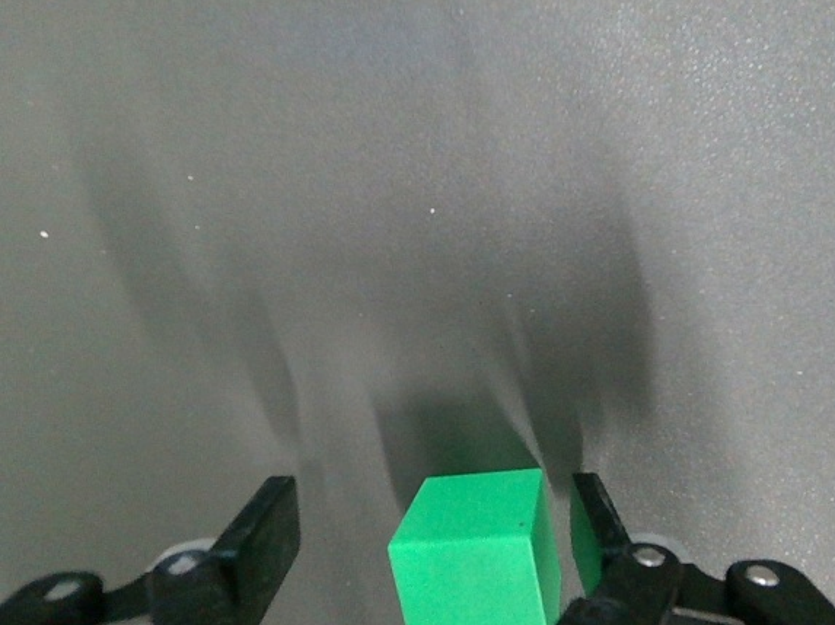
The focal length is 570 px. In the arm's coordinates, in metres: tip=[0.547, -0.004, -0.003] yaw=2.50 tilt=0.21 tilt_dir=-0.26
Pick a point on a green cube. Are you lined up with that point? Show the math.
Green cube: at (474, 564)
Going straight down, the gripper lands at: (435, 519)
Offset right in the picture ≈ 0.019 m
Offset up in the picture ≈ 0.013 m, ignoring height (the point only appears below the landing spot because of the viewpoint)
Picture right, in the arm's axes = (cos(yaw), sin(yaw)) = (cos(2.50), sin(2.50)) = (-0.801, 0.598)
Picture up, in the arm's axes = (-sin(yaw), cos(yaw)) = (-0.598, -0.801)
Move = offset right × picture right + offset up × picture up = 0.019 × (-0.801, 0.598) + 0.013 × (-0.598, -0.801) = (-0.023, 0.001) m
Goal = tip + move = (0.547, -0.004) + (-0.023, 0.001) = (0.524, -0.003) m
Distance to move = √((-0.023)² + 0.001²) = 0.023 m
Lined up (within 0.02 m)? 0.023 ≥ 0.02, so no
